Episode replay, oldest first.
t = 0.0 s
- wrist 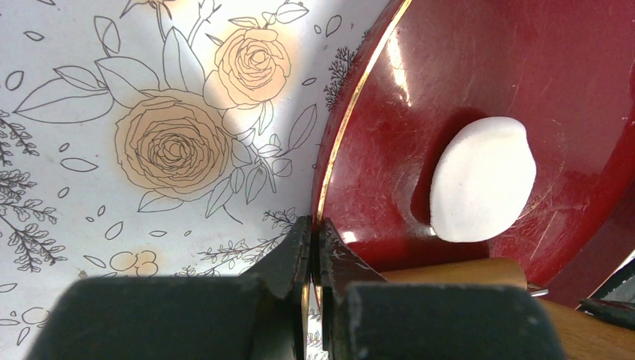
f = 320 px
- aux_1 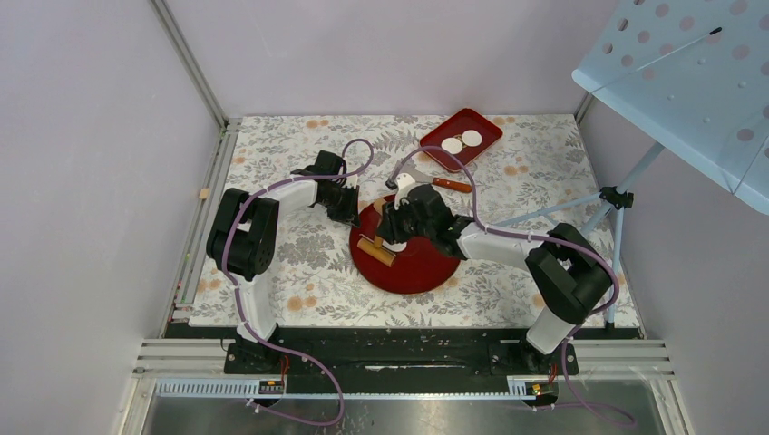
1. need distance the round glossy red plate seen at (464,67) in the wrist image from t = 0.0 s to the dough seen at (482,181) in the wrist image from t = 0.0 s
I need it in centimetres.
approx. 6.1 cm
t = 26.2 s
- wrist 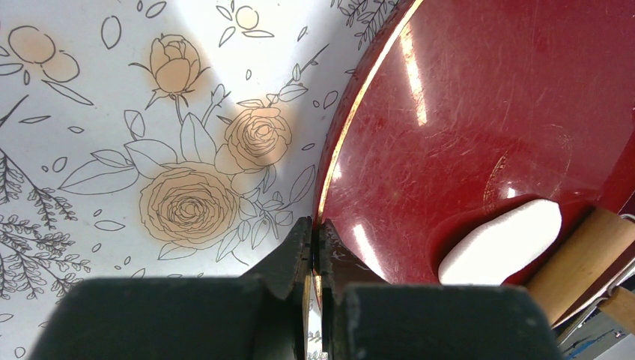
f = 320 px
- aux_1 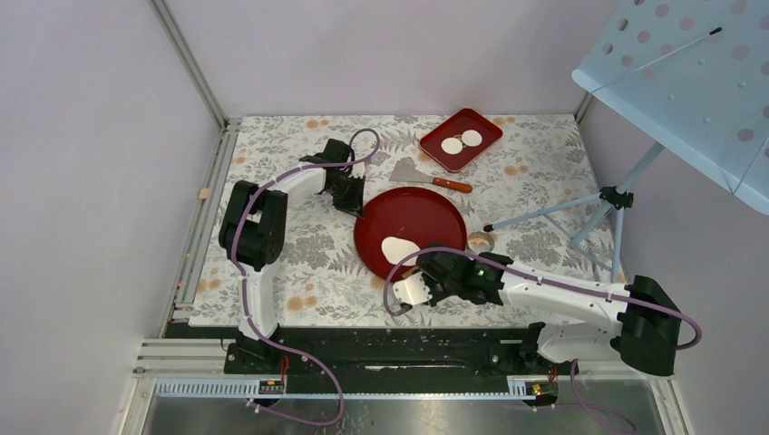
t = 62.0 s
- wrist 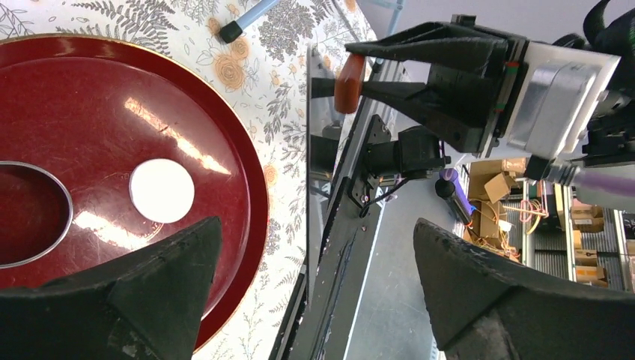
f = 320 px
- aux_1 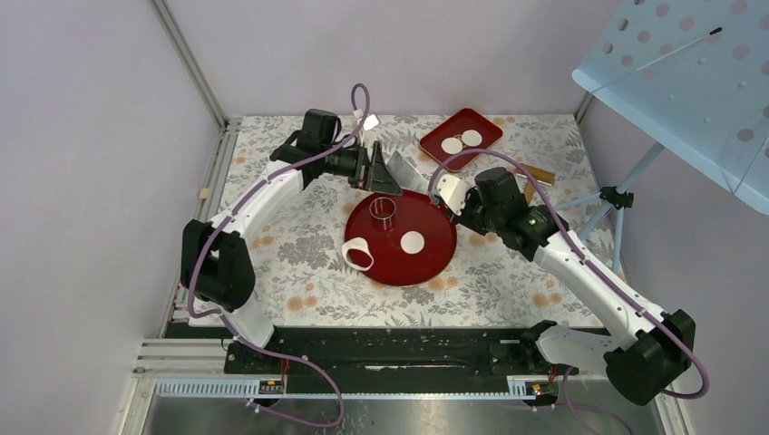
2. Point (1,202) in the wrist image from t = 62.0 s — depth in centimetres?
approx. 23.6 cm
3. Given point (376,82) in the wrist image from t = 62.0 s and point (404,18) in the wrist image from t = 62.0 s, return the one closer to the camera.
point (376,82) in the wrist image from t = 62.0 s
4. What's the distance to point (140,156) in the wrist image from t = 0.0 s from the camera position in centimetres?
approx. 11.3 cm
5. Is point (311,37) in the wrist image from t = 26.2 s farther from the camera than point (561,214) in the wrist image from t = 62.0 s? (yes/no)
no
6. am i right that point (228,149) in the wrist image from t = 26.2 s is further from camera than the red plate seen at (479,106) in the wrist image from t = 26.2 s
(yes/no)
no
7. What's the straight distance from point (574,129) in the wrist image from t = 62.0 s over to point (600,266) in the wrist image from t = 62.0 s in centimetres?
approx. 398.0 cm
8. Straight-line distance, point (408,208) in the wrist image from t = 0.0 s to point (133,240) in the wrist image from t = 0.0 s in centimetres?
approx. 12.7 cm
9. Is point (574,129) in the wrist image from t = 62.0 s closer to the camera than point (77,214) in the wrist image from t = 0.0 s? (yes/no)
no
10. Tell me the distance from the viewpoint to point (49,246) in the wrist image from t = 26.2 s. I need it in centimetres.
approx. 12.2 cm
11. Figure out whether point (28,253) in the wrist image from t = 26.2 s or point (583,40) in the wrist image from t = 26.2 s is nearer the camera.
point (28,253) in the wrist image from t = 26.2 s
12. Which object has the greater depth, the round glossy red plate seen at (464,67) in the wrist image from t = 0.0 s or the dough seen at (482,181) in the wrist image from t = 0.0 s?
the dough
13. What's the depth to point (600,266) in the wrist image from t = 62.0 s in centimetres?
approx. 306.5 cm
